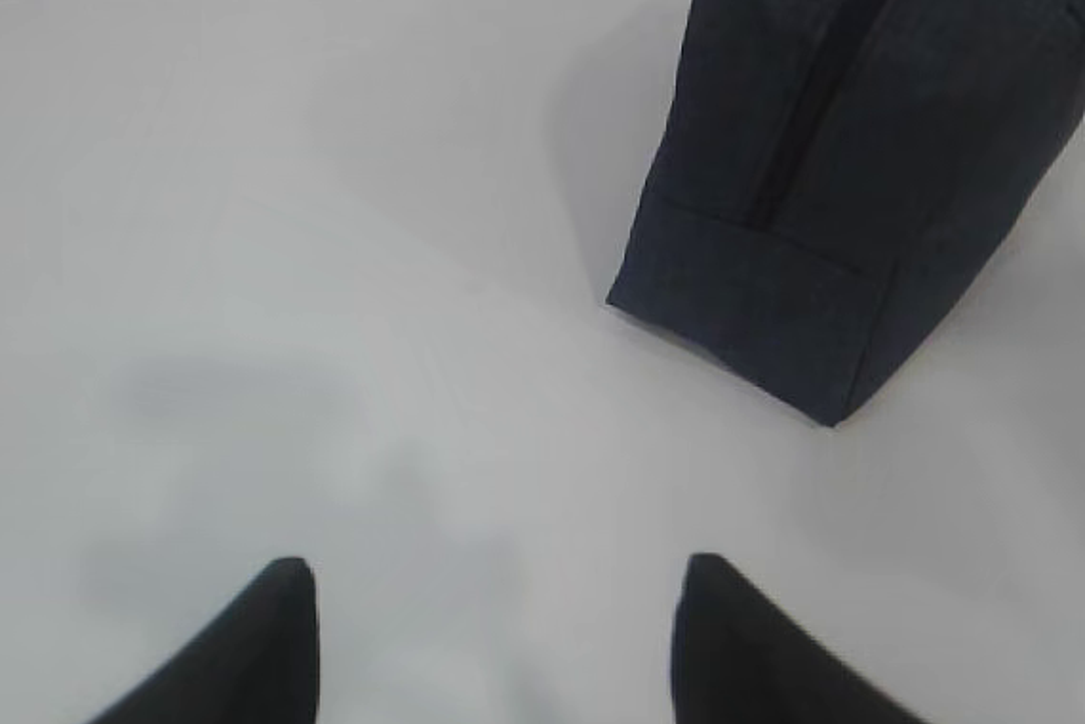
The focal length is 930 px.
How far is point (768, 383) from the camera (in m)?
0.336
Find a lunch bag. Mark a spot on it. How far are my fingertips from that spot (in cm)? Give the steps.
Where the fingertips would meet: pixel (498, 631), depth: about 12.0 cm
Lunch bag: pixel (836, 178), depth: about 26.6 cm
Forward = object depth - fingertip depth = 26.6 - 12.0 = 14.6 cm
Right of the fingertips: about 9.8 cm
Down from the fingertips: about -8.9 cm
Total distance = sqrt(forward^2 + right^2 + down^2) = sqrt(14.6^2 + 9.8^2 + (-8.9)^2) = 19.7 cm
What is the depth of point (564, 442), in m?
0.336
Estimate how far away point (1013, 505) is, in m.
0.322
